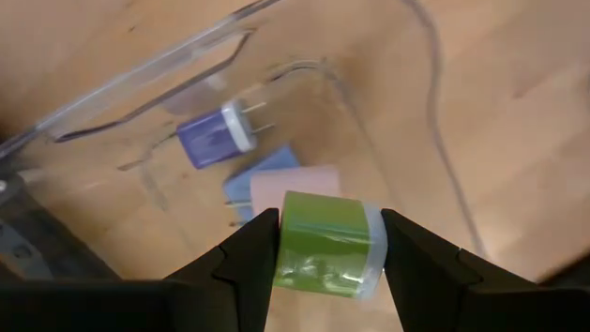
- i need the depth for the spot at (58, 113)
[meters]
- I'd say 0.191 meters.
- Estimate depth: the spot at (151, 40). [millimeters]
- Roughly 183 millimeters.
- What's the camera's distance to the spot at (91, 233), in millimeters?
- Roughly 212 millimeters from the viewpoint.
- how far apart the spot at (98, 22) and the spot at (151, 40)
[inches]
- Around 1.2 inches.
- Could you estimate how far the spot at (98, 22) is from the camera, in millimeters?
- The camera is 179 millimeters from the spot at (98, 22).
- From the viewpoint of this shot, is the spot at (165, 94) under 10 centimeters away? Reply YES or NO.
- NO
